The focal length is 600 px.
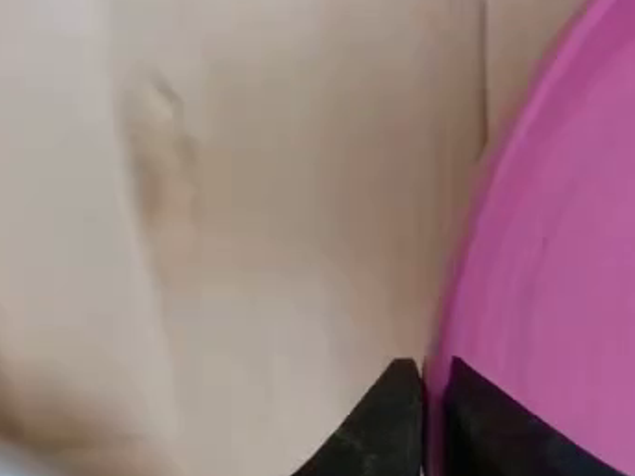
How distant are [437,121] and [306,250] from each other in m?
0.05

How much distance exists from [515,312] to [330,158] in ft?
0.21

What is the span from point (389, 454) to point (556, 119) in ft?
0.26

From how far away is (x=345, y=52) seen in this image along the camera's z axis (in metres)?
0.15

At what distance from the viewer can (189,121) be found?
6.19 inches

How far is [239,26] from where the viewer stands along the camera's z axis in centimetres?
15.3

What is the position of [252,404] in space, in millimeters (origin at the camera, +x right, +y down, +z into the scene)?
(-19, 49, 175)

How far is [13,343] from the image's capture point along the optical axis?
0.554 ft

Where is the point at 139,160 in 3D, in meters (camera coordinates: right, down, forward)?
(-0.045, -0.019, 0.159)

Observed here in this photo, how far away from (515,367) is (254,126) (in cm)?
8.7

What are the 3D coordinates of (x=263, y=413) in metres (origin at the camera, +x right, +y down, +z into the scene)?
(-0.015, 0.052, 0.176)

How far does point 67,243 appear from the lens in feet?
0.54

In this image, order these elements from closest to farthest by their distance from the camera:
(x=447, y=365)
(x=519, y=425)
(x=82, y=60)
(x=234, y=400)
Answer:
(x=519, y=425), (x=447, y=365), (x=82, y=60), (x=234, y=400)

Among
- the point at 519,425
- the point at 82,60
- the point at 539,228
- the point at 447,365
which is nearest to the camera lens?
the point at 519,425

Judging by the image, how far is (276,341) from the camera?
17.1 cm

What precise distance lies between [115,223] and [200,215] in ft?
0.07

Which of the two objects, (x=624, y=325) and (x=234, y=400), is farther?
(x=234, y=400)

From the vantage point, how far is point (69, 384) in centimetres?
17.2

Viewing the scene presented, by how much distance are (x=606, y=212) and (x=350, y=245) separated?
6.7 centimetres

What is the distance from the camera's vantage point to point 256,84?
0.16 m

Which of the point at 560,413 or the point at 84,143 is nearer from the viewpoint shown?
the point at 560,413

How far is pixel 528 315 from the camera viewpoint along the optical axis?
0.408 ft

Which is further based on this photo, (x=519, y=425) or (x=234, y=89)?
(x=234, y=89)
